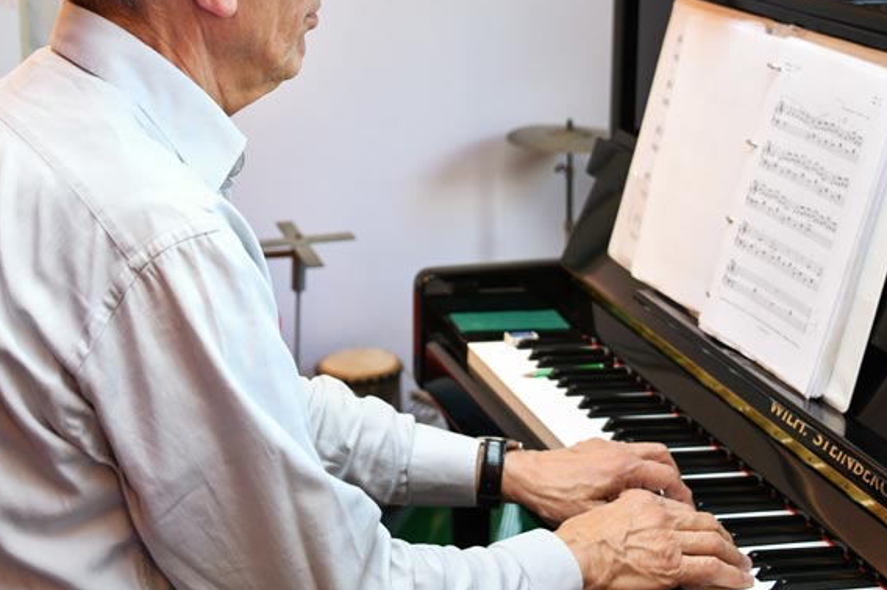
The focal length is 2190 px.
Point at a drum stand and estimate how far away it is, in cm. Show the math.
Location: (300, 264)
Endpoints: (295, 223), (297, 367)
Size in the image = √((297 − 295)² + (367 − 223)²) = 144 px
Physical size ≈ 18.8 cm
Distance from the camera = focal length × physical size ÷ size in the image = 2190 × 18.8 ÷ 144 = 285.9 cm
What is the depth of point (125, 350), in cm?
147.9
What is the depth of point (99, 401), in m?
1.479
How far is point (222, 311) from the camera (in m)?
1.479
